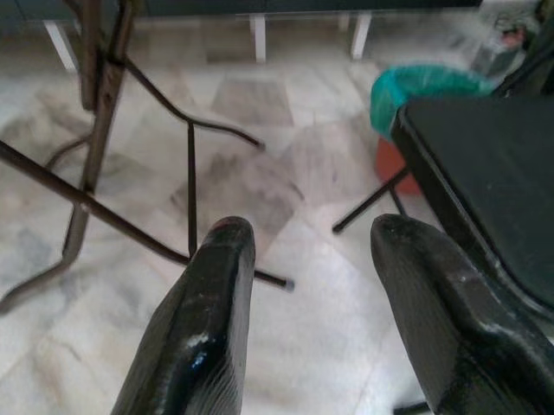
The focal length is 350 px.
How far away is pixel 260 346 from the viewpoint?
28.45 inches

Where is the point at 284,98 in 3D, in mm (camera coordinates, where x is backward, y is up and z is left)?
(-1284, 387, -28)

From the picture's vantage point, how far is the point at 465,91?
0.970 m

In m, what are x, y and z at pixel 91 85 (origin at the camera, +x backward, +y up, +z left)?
(-0.519, 0.178, 0.278)

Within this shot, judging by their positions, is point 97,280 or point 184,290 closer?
point 184,290

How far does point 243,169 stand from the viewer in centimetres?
104.1

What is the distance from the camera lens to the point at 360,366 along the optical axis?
0.700 m

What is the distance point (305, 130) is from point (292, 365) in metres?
0.747

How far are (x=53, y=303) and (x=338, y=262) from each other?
660 mm

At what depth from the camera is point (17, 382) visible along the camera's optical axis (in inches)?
26.55

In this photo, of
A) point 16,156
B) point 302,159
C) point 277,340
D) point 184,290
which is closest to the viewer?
point 184,290

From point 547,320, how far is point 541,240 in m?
0.103

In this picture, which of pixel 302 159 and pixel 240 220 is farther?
pixel 302 159

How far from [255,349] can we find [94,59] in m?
0.597

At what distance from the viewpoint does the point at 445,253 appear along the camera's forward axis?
0.227 feet

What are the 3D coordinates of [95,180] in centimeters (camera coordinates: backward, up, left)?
(-54.3, 3.7, 28.3)

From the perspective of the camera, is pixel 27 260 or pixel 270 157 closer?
pixel 27 260

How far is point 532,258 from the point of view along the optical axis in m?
0.398

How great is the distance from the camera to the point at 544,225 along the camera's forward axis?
431 millimetres

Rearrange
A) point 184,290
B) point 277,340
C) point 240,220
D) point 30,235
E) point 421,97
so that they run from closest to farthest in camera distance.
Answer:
point 184,290 < point 240,220 < point 421,97 < point 277,340 < point 30,235

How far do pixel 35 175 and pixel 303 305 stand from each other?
56.3 cm

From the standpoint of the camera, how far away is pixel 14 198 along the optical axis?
950mm

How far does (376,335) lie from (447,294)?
0.752 m
